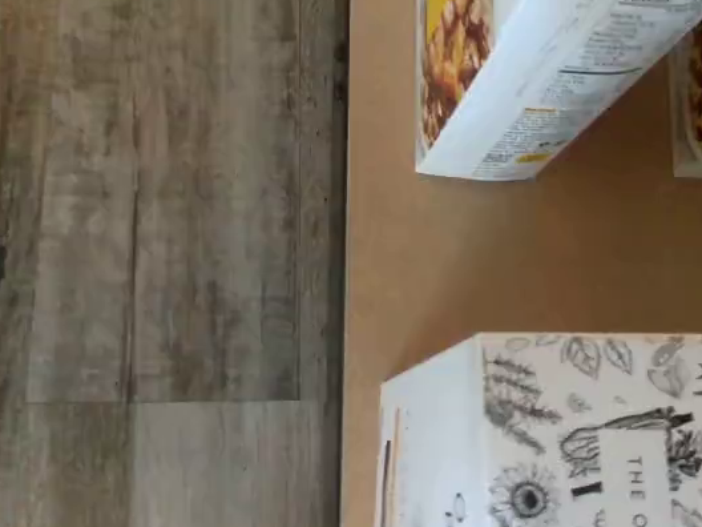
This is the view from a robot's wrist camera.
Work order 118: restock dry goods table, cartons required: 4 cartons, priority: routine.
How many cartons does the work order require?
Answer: The work order requires 4 cartons.
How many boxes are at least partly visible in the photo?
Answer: There are three boxes at least partly visible.
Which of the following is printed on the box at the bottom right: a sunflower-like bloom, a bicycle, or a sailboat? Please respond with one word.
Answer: Bloom
Tell me the distance between the camera and the white box at x=580, y=453. Use millimetres. Tell me briefly.
Answer: Around 171 millimetres.
Not the pixel distance, the real one: how far is the white box at x=580, y=453 from point x=208, y=213? Use millimetres. Tell me briefly.
Answer: Estimated: 303 millimetres.
What depth does the camera see point x=122, y=367 at? Use millimetres. Tell me briefly.
Answer: Approximately 415 millimetres.
How much distance separates the camera from point x=93, y=45? Use millimetres. Tell me briefly.
Answer: Maybe 451 millimetres.
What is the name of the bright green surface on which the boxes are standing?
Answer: The surface is brown, not green.
